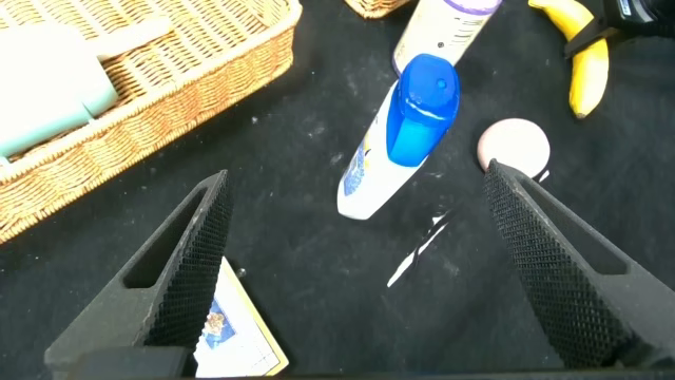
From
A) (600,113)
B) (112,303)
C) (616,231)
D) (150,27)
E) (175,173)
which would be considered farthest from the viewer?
(600,113)

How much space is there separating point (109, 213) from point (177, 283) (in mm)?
249

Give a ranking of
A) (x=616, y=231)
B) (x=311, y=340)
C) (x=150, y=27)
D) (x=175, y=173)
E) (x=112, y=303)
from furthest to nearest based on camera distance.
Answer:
(x=616, y=231), (x=150, y=27), (x=175, y=173), (x=311, y=340), (x=112, y=303)

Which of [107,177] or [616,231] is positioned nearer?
[107,177]

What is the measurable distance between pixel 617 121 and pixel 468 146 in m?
0.223

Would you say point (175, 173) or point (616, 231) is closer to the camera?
point (175, 173)

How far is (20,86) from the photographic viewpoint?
0.778 ft

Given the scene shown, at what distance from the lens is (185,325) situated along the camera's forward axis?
80 mm

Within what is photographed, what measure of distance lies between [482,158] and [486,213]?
5.7cm

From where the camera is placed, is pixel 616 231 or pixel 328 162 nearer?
pixel 328 162

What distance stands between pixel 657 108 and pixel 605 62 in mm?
114

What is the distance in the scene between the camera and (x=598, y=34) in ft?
1.291

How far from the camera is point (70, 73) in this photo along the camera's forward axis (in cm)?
24.8

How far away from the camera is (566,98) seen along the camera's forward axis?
42.6cm

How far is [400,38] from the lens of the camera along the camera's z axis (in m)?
0.408

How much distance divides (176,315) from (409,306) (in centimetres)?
25.7

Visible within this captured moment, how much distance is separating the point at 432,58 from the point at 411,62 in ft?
0.041

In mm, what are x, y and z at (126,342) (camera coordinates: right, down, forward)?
(-37, 28, 62)

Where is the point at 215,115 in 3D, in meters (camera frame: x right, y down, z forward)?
(-0.111, -0.070, 0.327)

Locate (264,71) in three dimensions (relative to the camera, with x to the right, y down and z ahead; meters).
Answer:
(-0.065, -0.115, 0.335)

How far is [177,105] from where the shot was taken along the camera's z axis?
278 millimetres

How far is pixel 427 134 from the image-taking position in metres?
0.179

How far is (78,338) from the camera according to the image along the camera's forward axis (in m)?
0.063
